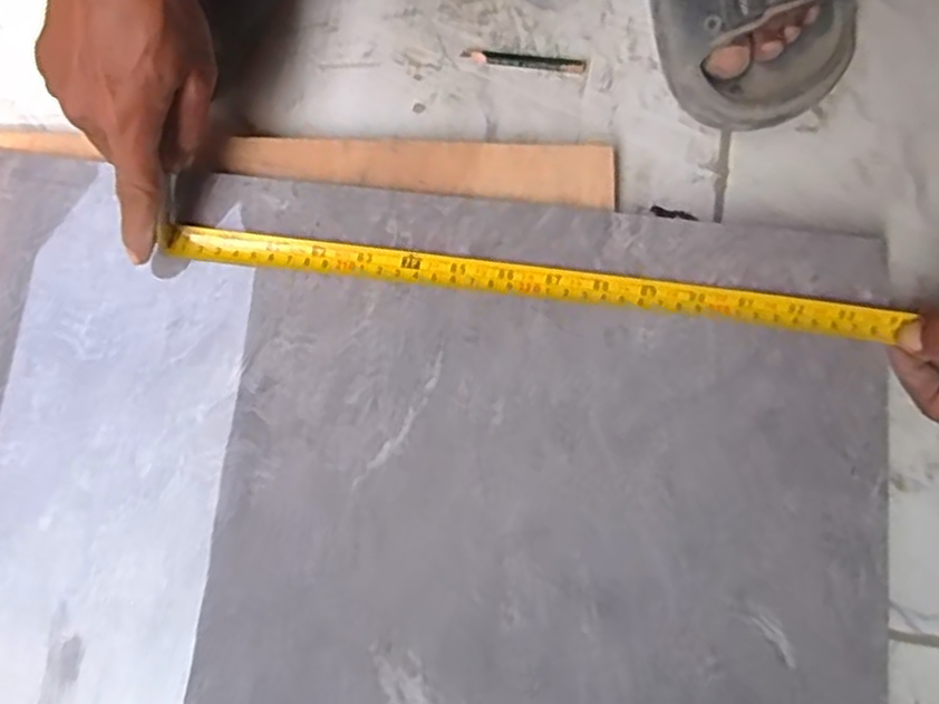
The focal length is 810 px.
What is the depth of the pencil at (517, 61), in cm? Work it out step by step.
Edge pixels: (462, 54), (587, 68)
Physical size parallel to the image plane ≈ 7.5 cm
Size in pixels = √((587 − 462)² + (68 − 54)²) = 126 px
Distance from the camera = focal length × physical size ÷ size in pixels = 810 × 7.5 ÷ 126 = 48.2 cm
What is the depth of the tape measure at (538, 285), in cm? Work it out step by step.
Edge pixels: (165, 238), (907, 327)
Physical size parallel to the image plane ≈ 40.2 cm
Size in pixels = √((907 − 165)² + (327 − 238)²) = 747 px
Distance from the camera = focal length × physical size ÷ size in pixels = 810 × 40.2 ÷ 747 = 43.6 cm
